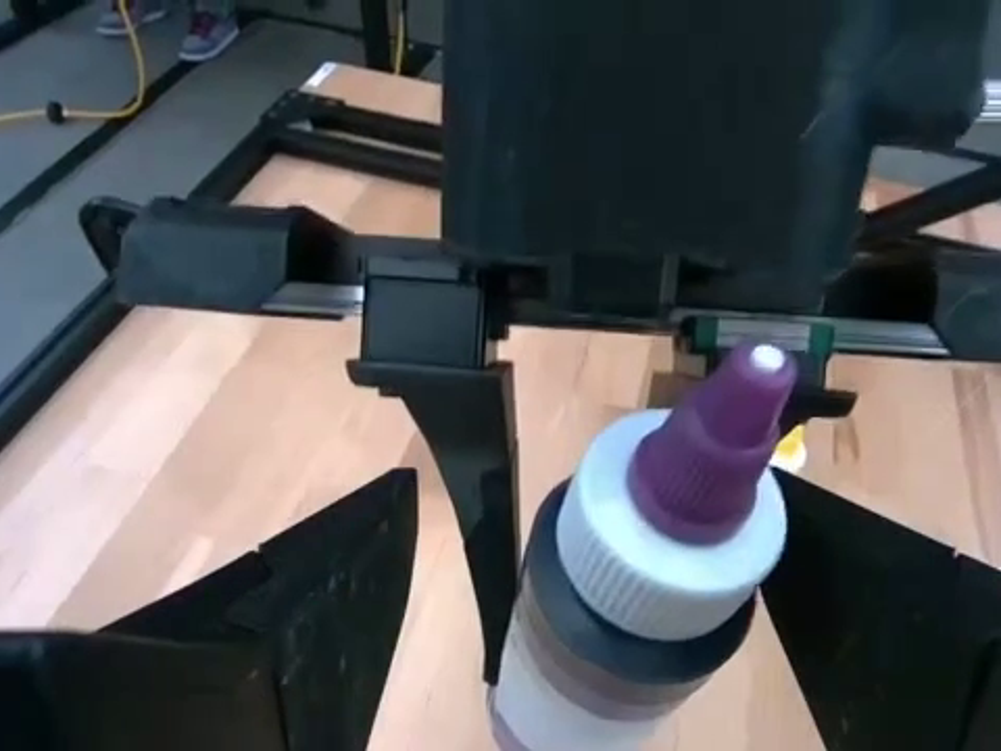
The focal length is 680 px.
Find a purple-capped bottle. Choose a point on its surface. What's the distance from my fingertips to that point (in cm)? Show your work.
Where the fingertips would meet: pixel (590, 500), depth: about 11.0 cm
Purple-capped bottle: pixel (657, 533), depth: about 8.1 cm
Ahead = object depth - fingertip depth = 8.1 - 11.0 = -2.9 cm
Right of the fingertips: about 0.6 cm
Down from the fingertips: about -0.1 cm
Straight-line distance = sqrt(ahead^2 + right^2 + down^2) = sqrt((-2.9)^2 + 0.6^2 + (-0.1)^2) = 3.0 cm
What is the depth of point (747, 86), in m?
0.074
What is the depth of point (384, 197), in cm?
61.0
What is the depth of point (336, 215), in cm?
58.8
